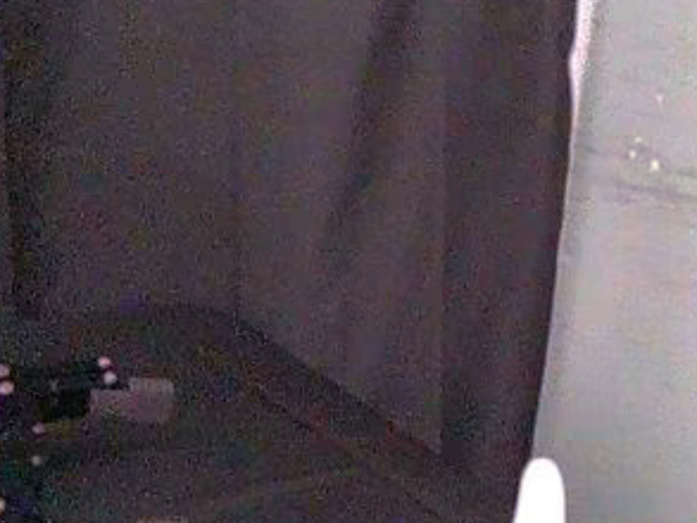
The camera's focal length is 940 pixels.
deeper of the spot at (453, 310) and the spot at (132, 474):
the spot at (453, 310)
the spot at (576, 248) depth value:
91.7 cm
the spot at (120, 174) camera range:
84.8 cm
